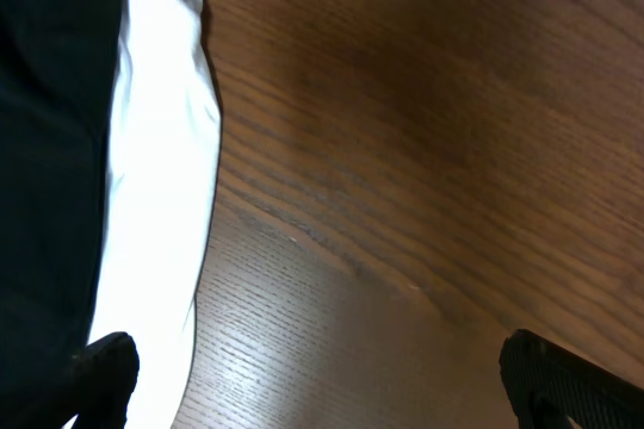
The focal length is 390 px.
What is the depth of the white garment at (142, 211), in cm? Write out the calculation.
Physical span ~ 5.8 cm
Edge pixels: (107, 208), (209, 218)
Span in pixels = sqrt((209 - 107)**2 + (218 - 208)**2) = 102 px
Distance from the camera = focal length * physical span / span in pixels = 390 * 5.8 / 102 = 22.2 cm
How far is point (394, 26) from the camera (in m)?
0.222
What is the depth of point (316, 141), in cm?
22.9
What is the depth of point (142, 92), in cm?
21.6
